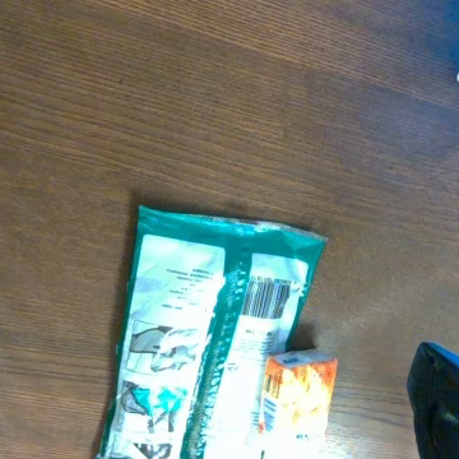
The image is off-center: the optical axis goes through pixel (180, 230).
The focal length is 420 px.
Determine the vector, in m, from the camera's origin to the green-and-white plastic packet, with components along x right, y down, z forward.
[0.030, 0.027, 0.296]

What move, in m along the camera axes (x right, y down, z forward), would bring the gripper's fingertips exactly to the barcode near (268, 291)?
[0.066, 0.010, 0.211]

